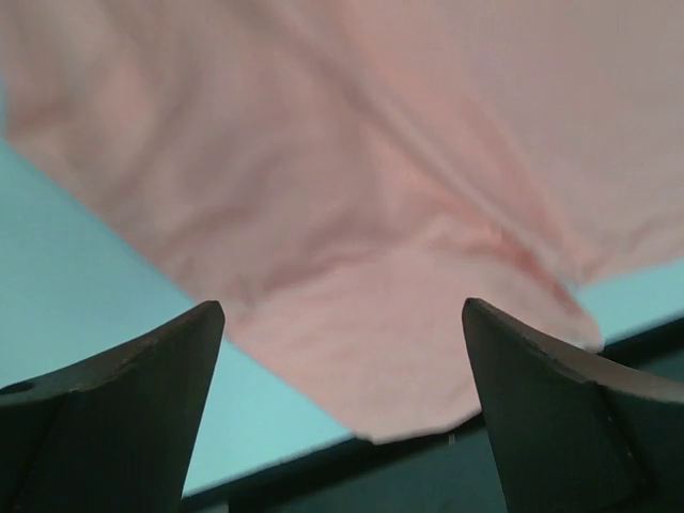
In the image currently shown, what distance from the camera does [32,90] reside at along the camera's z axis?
194mm

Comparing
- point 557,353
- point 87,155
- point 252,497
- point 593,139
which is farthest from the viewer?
point 252,497

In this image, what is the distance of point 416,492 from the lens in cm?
32.1

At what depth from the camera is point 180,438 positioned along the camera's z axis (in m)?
0.111

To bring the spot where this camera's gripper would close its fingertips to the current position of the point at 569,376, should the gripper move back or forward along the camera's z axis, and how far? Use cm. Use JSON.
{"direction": "back", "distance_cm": 7.0}

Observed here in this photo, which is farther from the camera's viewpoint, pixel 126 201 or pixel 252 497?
pixel 252 497

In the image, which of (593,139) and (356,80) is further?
(593,139)

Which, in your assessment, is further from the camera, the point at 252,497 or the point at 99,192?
the point at 252,497

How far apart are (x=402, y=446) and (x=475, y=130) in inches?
8.95

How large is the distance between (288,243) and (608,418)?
190 millimetres

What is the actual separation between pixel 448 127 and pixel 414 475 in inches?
10.04

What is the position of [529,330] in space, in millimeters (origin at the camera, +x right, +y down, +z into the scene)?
(49, 20, 109)

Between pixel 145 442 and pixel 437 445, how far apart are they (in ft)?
0.888

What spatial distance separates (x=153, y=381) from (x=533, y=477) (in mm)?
90

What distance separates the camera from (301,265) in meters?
0.245

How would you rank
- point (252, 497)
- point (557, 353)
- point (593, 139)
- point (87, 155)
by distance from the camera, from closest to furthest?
point (557, 353) < point (87, 155) < point (593, 139) < point (252, 497)

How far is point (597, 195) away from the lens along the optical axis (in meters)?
0.274

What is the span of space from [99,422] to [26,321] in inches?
7.92

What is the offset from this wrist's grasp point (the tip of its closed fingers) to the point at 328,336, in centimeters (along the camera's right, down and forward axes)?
(-0.7, 3.4, 11.4)

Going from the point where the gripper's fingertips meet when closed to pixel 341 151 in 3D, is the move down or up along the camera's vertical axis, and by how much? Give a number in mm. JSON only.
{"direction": "up", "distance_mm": 74}

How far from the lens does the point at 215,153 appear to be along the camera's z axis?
0.217 meters

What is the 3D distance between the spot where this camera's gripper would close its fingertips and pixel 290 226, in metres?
0.097

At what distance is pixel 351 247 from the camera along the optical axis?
247mm

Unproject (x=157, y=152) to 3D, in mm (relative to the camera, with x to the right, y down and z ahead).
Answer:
(-94, -52, 213)

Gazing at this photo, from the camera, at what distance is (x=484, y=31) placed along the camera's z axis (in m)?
0.223

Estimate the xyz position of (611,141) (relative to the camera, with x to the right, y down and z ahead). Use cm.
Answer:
(17.3, -7.2, 26.3)

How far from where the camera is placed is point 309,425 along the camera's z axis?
285 millimetres
